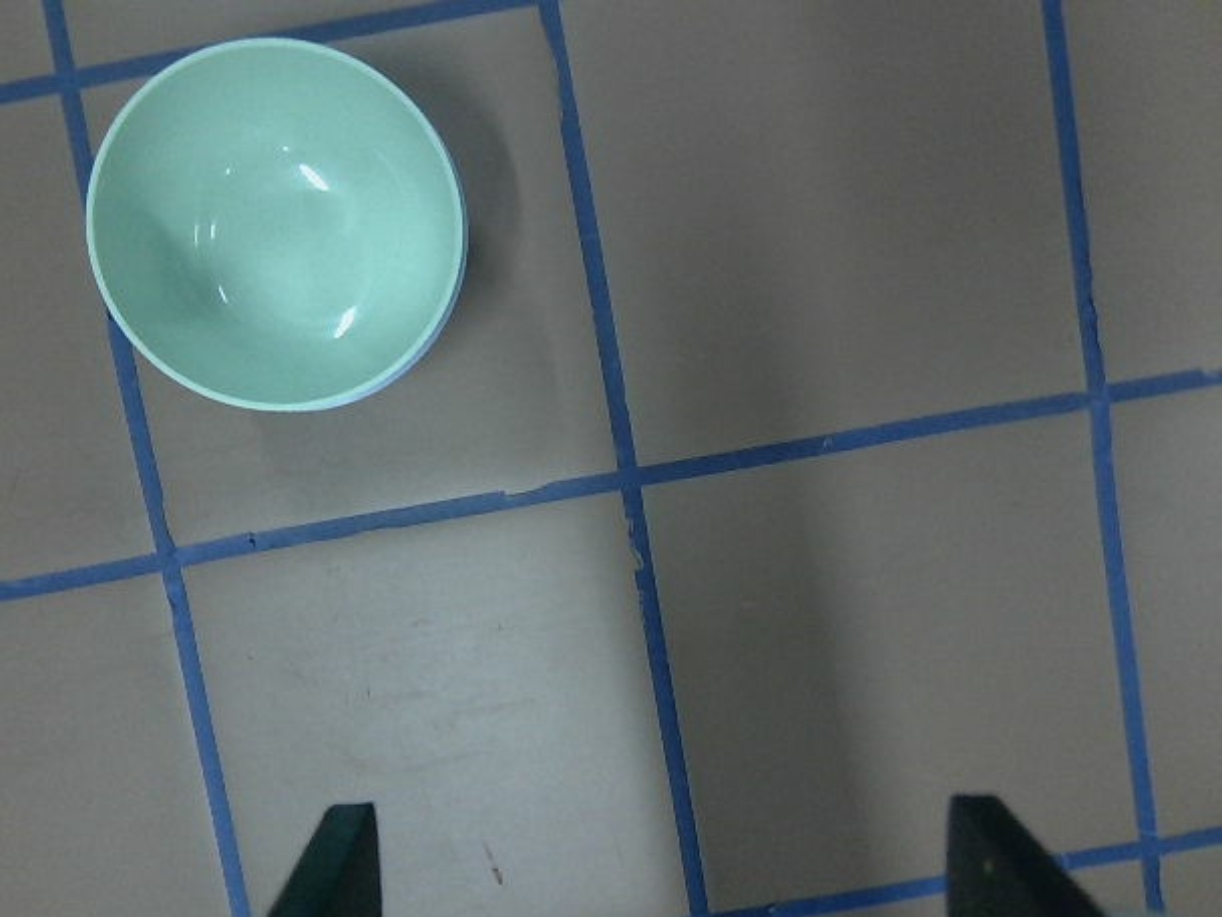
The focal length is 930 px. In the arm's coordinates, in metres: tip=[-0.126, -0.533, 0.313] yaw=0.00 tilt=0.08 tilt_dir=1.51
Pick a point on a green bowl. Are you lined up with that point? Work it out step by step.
Green bowl: pixel (278, 216)
Spot straight below the gripper: (611, 574)
Offset right in the picture ≈ -0.159 m
Offset up in the picture ≈ 0.183 m
Picture right, in the arm's axes = (cos(yaw), sin(yaw)) = (cos(0.00), sin(0.00)) = (1.000, 0.000)
Picture up, in the arm's axes = (-sin(yaw), cos(yaw)) = (0.000, 1.000)
Move = offset right × picture right + offset up × picture up = -0.159 × (1.000, 0.000) + 0.183 × (0.000, 1.000) = (-0.159, 0.183) m
Target = tip + move = (-0.126, -0.533) + (-0.159, 0.183) = (-0.285, -0.350) m
Length of the move = √((-0.159)² + 0.183²) = 0.242 m
Lined up (within 0.02 m)? 0.242 ≥ 0.02, so no
